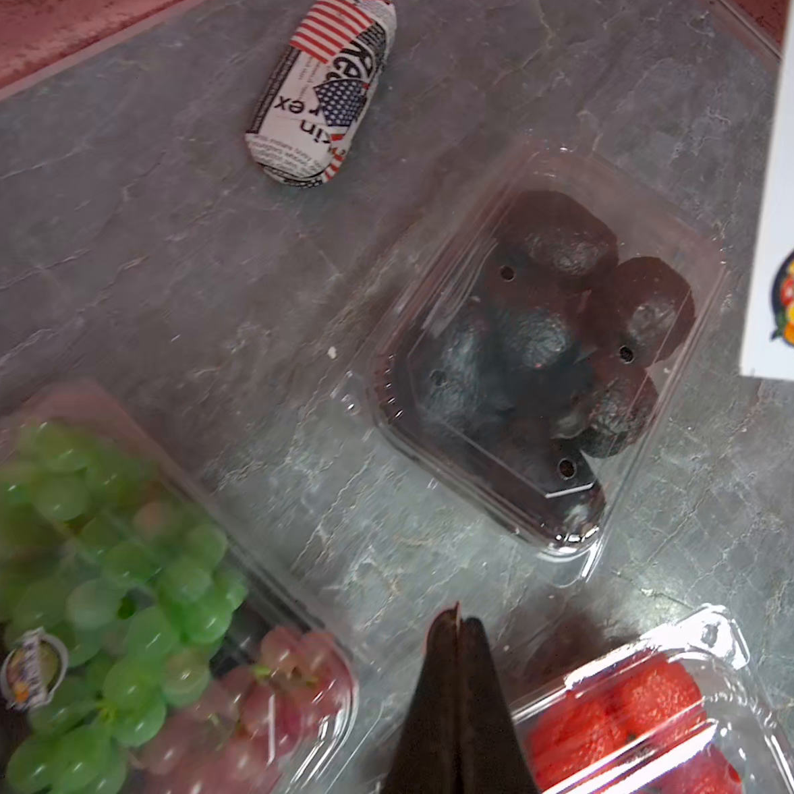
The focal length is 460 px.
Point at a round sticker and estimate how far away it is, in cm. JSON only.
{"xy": [34, 669], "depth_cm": 16.5}
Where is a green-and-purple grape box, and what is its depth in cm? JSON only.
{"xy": [97, 600], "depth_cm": 17.8}
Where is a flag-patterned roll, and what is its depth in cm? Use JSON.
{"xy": [324, 90], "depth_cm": 30.3}
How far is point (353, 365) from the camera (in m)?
0.298
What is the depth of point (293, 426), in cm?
28.6
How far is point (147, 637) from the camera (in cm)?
17.9
